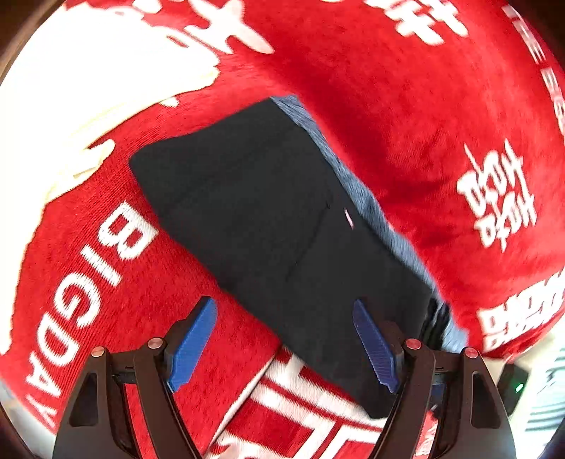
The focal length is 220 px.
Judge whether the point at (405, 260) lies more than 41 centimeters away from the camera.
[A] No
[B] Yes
[A] No
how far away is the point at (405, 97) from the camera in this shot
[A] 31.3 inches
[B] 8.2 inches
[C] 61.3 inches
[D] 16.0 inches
[B] 8.2 inches
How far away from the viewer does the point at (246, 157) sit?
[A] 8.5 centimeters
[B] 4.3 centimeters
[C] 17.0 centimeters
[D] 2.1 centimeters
[C] 17.0 centimeters
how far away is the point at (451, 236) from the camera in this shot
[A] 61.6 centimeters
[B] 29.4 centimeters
[B] 29.4 centimeters
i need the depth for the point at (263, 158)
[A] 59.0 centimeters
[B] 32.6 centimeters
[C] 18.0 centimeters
[C] 18.0 centimeters
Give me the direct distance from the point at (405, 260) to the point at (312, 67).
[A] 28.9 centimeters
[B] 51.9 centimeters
[A] 28.9 centimeters
